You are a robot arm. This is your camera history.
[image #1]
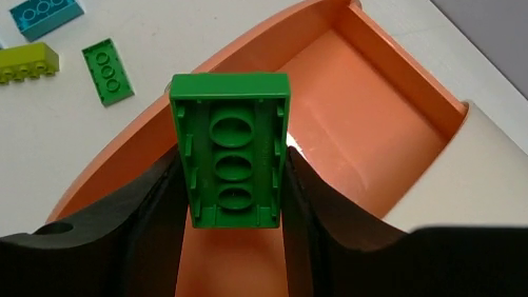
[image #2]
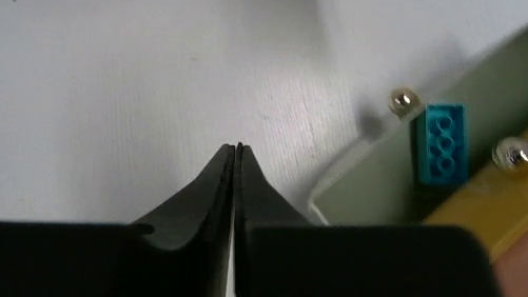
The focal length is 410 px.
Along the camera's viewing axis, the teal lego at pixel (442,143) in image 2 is 28 centimeters out.
